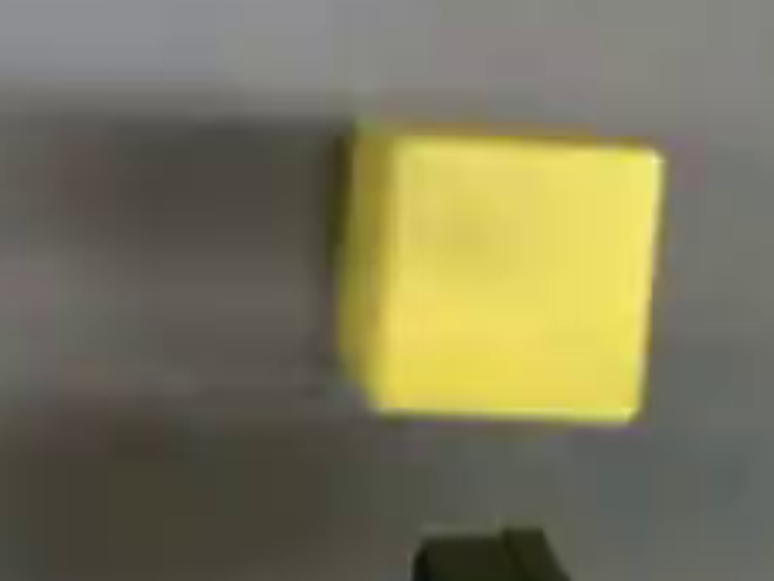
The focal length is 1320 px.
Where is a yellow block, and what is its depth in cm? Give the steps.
Pixel: (497, 273)
Edges: (485, 418), (508, 134)
Span in the image = sqrt((508 - 485)^2 + (418 - 134)^2) = 285 px
Real span: about 5.0 cm
Depth = focal length * real span / span in the image = 1320 * 5.0 / 285 = 23.2 cm
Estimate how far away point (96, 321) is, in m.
0.273
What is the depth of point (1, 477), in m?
0.275
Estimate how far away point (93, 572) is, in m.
0.278
